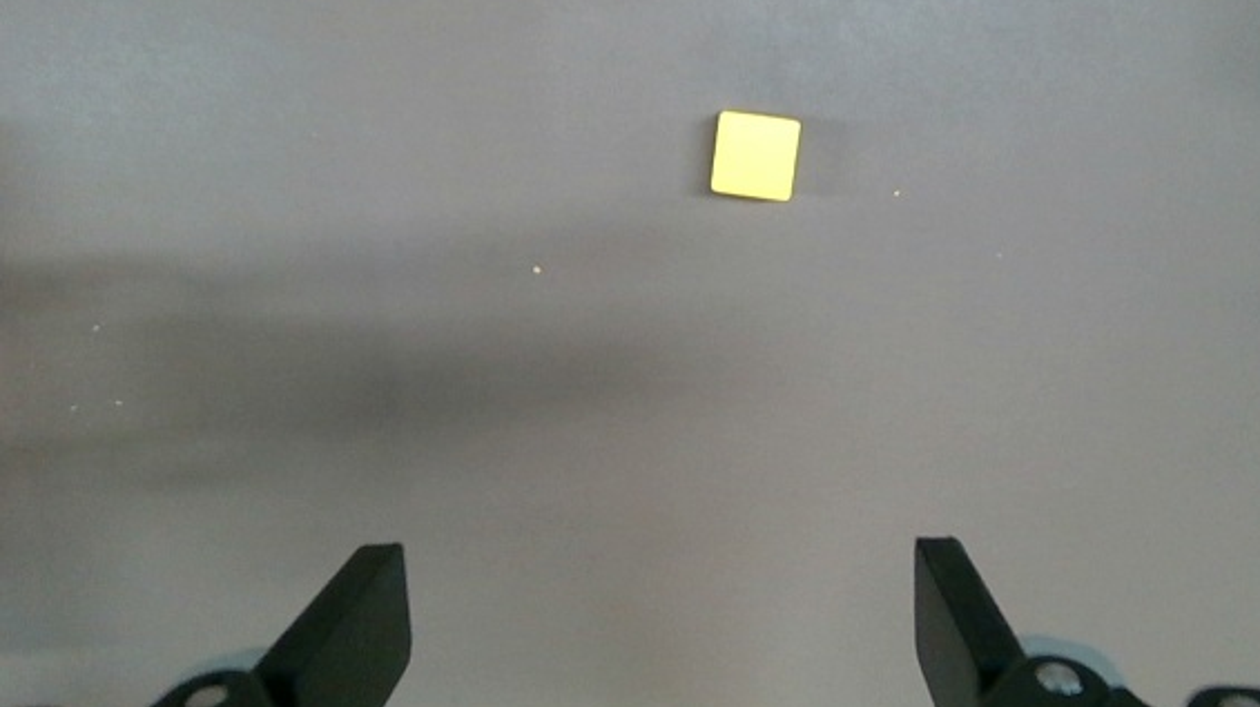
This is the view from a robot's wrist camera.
How far should the jaws open to grab the yellow block in centimetres?
Answer:
4.9 cm
